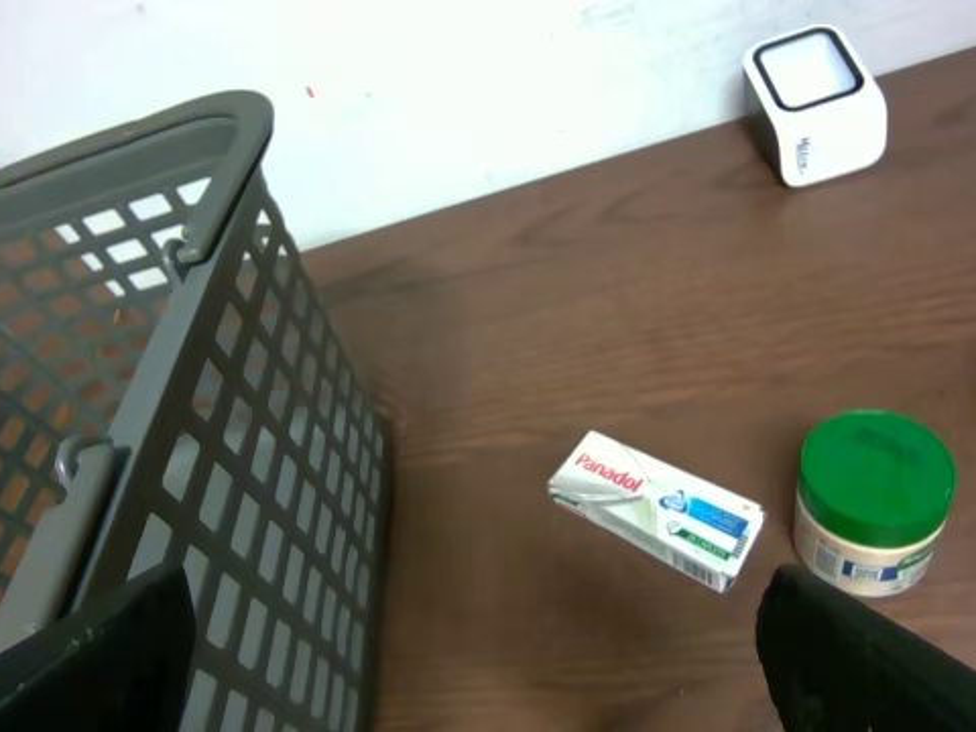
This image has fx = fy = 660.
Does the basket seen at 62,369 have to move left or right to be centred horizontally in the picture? right
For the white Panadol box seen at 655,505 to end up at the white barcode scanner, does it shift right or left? right
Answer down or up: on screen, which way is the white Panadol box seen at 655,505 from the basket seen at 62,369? down
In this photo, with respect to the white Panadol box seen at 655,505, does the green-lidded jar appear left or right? right
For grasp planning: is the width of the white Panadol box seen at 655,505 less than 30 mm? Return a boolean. false
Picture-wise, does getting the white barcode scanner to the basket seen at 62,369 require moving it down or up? down
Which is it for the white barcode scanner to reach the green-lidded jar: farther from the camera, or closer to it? closer
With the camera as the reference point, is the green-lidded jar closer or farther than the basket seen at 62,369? closer
